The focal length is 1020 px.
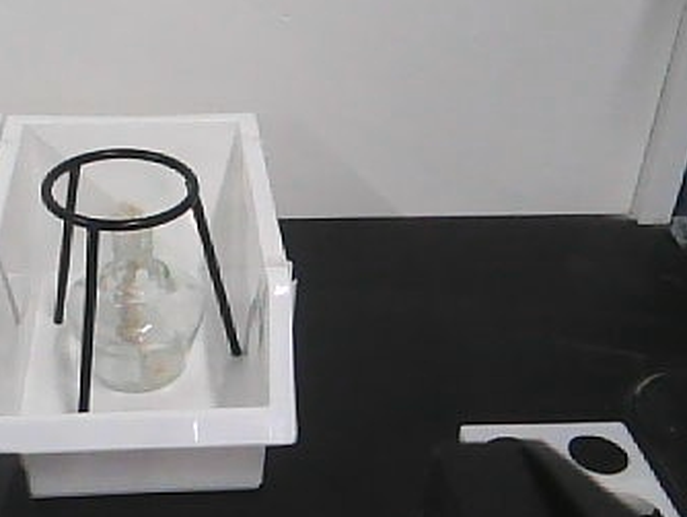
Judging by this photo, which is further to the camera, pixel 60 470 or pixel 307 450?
pixel 307 450

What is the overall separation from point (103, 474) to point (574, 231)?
0.405 m

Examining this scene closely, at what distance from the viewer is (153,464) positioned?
495 millimetres

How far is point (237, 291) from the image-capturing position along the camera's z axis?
581 millimetres

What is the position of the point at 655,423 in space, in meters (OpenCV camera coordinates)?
(0.170, 0.091, 0.591)

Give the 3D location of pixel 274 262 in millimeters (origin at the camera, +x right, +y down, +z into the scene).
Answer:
(-33, 2, 498)

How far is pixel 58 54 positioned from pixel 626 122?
39.3 cm

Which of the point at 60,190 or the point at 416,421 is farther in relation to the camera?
the point at 416,421

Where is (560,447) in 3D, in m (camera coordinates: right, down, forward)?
(0.090, 0.079, 0.443)

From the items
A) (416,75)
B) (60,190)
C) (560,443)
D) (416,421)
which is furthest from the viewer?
(416,75)

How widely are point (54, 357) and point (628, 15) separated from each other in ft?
1.412

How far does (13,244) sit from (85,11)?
0.191 m

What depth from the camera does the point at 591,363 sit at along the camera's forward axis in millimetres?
631

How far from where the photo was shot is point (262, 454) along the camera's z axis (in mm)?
502

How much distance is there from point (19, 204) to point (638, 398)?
0.366 metres

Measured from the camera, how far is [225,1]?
656mm

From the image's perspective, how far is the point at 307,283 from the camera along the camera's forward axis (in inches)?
26.81

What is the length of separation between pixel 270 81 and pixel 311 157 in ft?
0.216

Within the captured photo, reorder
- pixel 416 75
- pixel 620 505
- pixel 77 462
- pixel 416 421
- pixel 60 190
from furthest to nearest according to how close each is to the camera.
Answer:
pixel 416 75
pixel 416 421
pixel 60 190
pixel 77 462
pixel 620 505

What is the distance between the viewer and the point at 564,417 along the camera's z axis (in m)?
0.588

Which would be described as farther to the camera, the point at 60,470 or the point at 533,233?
the point at 533,233

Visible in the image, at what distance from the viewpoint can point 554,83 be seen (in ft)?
2.360

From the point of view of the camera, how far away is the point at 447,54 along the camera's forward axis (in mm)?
698
